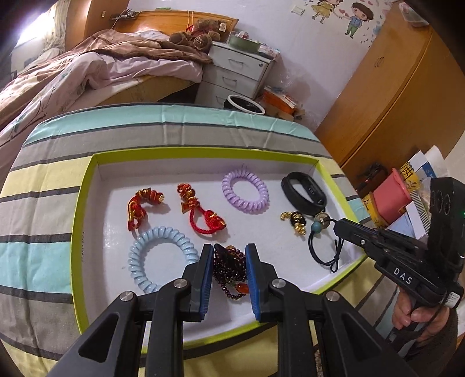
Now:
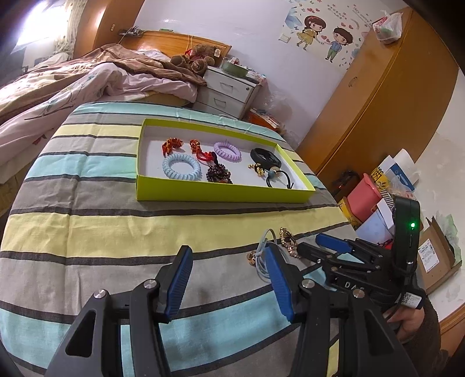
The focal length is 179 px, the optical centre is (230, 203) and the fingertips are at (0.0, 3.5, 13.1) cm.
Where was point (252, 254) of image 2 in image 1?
out of view
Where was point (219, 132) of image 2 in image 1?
[230, 154]
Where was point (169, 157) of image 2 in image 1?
[141, 239]
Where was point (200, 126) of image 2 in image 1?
[196, 150]
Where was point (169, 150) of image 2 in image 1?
[140, 218]
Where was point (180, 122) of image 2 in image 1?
[159, 147]
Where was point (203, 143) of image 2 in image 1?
[203, 179]
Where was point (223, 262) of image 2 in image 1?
out of view
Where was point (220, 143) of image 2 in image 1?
[233, 174]
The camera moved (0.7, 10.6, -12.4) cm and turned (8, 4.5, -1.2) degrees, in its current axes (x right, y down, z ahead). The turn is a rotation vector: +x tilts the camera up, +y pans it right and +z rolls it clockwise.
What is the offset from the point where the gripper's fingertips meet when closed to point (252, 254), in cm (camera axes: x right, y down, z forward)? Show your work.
In image 1: out of view, so can't triangulate
Depth by eye ~ 19.0 cm
Right of the camera ~ 2.5 cm
Down from the camera ~ 5.7 cm
Offset = (right, down, depth) - fingertips = (2.5, 5.7, 19.0) - (0.0, 3.5, 13.1) = (2.5, 2.2, 5.9) cm
Would the fingertips close on that exact spot? no
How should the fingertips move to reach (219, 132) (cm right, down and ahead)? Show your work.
In image 1: (230, 154)
Lens distortion: too large to triangulate
Depth by eye ~ 31.1 cm
Right of the camera ~ -2.1 cm
Down from the camera ~ -13.1 cm
Offset = (right, down, depth) - fingertips = (-2.1, -13.1, 31.1) - (0.0, 3.5, 13.1) = (-2.1, -16.6, 18.0) cm
Would the fingertips close on that exact spot? no
